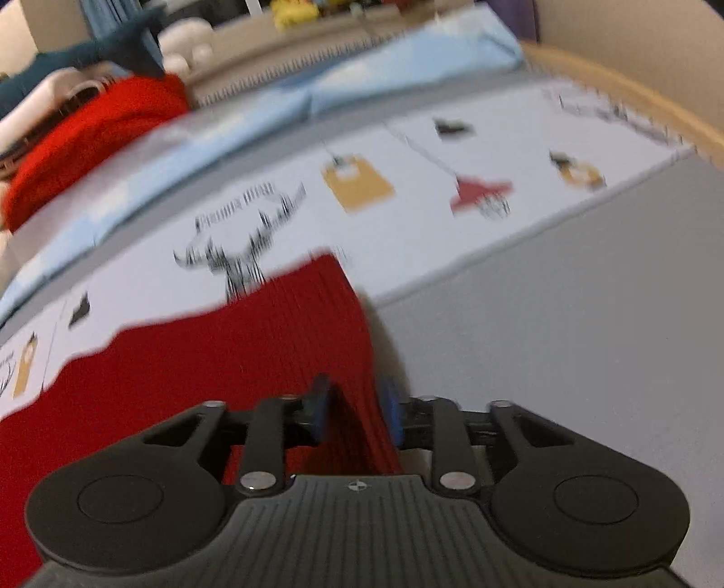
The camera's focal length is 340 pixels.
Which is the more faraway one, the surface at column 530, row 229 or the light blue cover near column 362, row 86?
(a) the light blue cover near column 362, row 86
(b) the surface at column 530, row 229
(a) the light blue cover near column 362, row 86
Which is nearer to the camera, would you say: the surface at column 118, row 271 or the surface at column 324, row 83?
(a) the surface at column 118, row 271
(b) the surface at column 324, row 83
(a) the surface at column 118, row 271
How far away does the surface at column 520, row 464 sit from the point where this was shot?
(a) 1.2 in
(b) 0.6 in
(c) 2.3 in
(c) 2.3 in
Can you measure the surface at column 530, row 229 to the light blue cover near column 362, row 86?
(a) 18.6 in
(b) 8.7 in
(a) 18.6 in
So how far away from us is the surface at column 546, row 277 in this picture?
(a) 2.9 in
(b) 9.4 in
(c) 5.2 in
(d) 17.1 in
(b) 9.4 in
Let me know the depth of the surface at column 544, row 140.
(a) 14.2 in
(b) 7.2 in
(a) 14.2 in
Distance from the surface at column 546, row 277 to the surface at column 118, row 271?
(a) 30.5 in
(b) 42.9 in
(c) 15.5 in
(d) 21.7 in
(d) 21.7 in
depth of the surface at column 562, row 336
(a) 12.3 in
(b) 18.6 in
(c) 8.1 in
(c) 8.1 in
